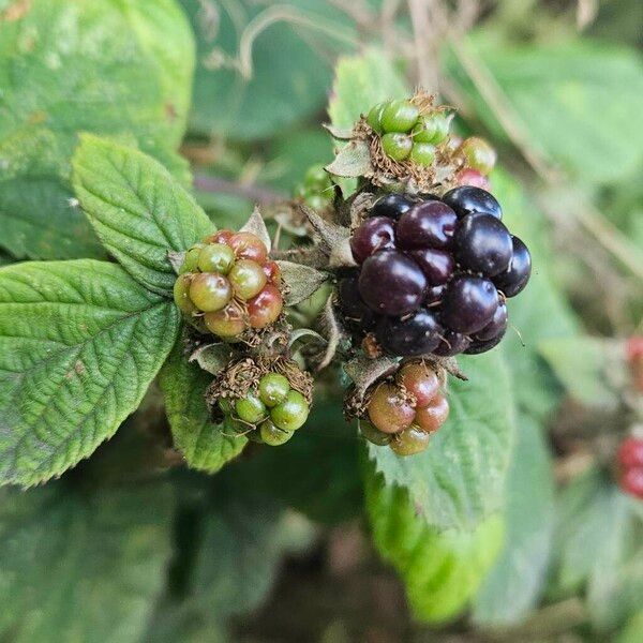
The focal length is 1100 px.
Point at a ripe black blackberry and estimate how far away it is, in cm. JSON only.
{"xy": [433, 273], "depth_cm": 12.1}
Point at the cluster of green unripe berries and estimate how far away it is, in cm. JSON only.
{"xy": [229, 285], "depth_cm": 12.2}
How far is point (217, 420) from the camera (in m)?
0.133
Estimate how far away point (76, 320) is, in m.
0.132
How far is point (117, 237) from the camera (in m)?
0.135
